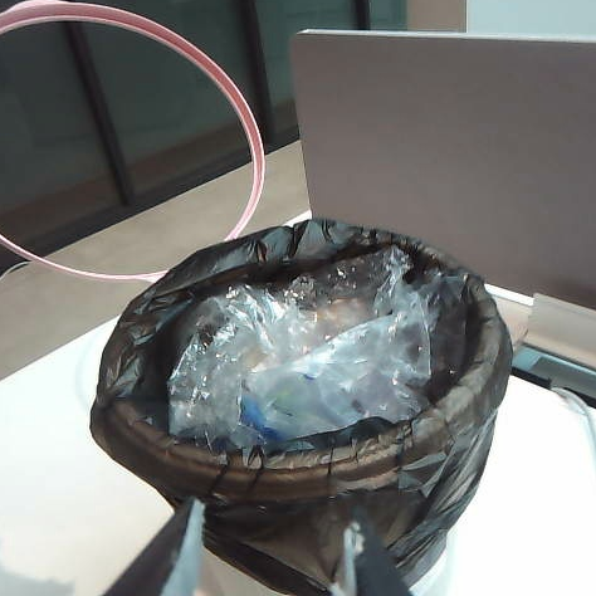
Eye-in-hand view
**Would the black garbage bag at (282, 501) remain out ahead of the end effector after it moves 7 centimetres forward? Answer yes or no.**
Yes

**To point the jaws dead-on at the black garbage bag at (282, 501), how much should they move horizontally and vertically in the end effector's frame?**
Left: 1.2 centimetres, down: 13.3 centimetres

